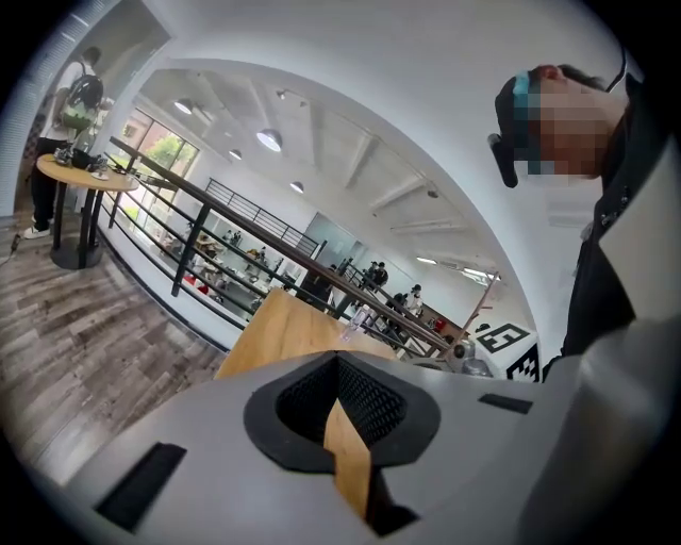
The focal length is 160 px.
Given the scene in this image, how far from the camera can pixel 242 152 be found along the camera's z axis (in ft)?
15.19

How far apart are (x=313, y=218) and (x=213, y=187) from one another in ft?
15.43

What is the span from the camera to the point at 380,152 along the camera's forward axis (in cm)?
309.9

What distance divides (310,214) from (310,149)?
263.7 cm

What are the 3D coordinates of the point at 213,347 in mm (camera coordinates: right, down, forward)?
(-965, 577, 1002)

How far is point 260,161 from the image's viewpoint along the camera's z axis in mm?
5256

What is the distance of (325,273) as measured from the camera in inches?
44.70

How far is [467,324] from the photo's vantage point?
0.95m

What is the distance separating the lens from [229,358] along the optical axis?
35.1 cm

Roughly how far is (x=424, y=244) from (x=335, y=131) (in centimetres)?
494.6

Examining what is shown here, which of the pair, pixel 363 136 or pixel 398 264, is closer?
pixel 363 136

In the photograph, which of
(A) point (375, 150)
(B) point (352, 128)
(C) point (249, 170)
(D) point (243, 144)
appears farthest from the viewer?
(C) point (249, 170)

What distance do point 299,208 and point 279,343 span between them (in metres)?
6.78

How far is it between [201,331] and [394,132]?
2.10m

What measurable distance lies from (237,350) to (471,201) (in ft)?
5.78

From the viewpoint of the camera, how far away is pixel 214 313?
1181 mm

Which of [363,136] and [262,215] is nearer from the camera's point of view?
[363,136]

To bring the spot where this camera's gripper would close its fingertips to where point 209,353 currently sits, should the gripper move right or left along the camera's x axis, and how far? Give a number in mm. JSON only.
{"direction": "left", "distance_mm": 960}

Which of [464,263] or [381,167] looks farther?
[464,263]

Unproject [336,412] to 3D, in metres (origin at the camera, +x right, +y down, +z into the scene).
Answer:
(-0.003, 0.411, 0.388)

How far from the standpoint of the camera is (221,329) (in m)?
1.12

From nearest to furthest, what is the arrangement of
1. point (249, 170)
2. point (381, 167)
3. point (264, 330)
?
1. point (264, 330)
2. point (381, 167)
3. point (249, 170)

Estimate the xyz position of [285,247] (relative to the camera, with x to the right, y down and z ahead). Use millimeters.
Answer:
(-355, -178, 1061)

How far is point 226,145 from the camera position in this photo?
422.4 centimetres

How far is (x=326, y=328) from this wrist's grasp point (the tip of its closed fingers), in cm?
78.9

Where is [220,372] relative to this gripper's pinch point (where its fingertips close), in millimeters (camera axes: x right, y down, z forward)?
(-289, 184, 191)

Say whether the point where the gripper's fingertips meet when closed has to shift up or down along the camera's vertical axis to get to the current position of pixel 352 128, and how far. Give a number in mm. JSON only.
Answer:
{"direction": "up", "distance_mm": 3159}
